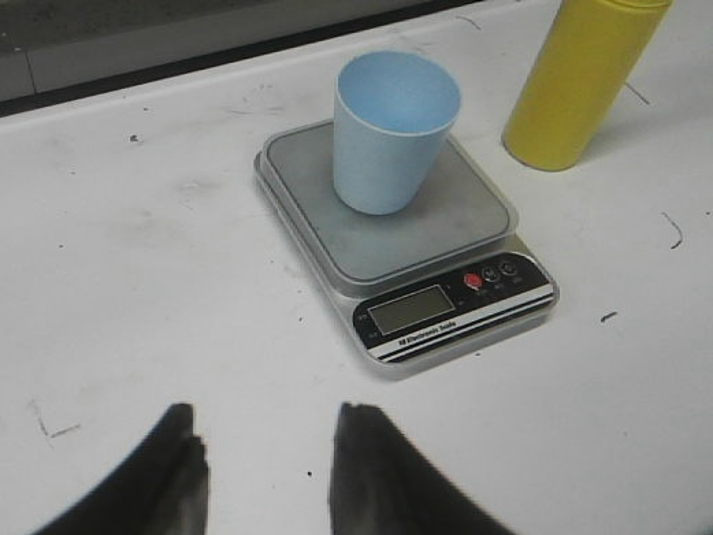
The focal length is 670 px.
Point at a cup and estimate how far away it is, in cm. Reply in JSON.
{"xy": [398, 99], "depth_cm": 43.3}
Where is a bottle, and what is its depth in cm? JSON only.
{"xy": [598, 37], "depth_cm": 44.5}
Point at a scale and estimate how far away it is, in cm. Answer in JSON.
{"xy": [431, 281], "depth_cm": 44.2}
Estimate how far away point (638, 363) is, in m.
0.444
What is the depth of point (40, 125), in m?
0.533
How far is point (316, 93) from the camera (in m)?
0.580
